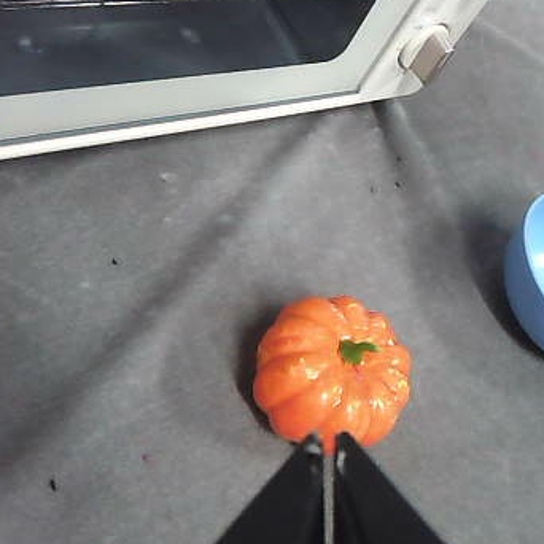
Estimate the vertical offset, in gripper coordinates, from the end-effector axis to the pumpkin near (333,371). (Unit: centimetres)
The gripper should go 9 centimetres down.
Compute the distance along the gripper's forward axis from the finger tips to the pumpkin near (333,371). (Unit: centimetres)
20 centimetres along the approach axis.
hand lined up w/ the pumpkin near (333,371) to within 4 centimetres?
no
